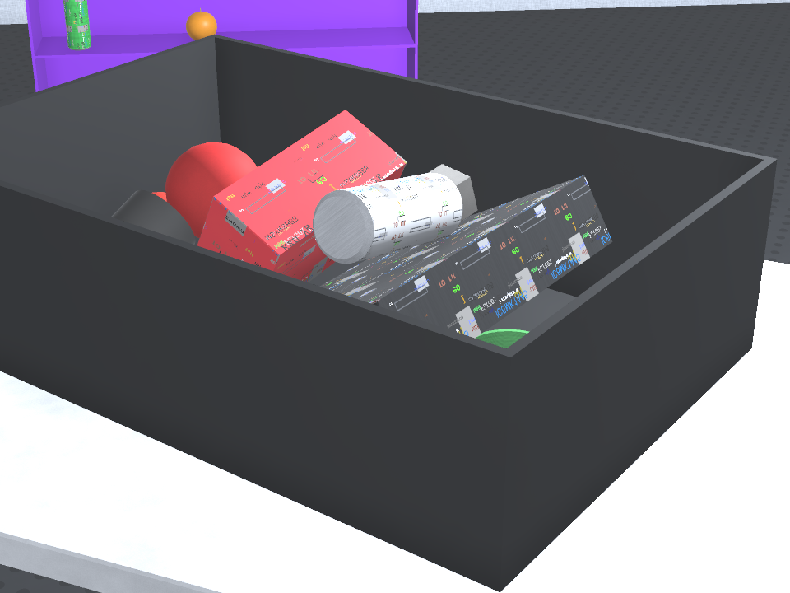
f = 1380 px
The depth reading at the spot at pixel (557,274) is 103.5cm.
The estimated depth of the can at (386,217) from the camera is 98.3cm.
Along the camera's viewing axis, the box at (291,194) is 104.5cm out.
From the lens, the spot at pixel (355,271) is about 113.7cm away.
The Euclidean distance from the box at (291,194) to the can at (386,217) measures 9.7cm.
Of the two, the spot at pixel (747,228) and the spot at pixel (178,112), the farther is the spot at pixel (178,112).
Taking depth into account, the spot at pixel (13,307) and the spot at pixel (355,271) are 27.4cm apart.
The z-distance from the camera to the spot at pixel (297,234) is 102.3cm.
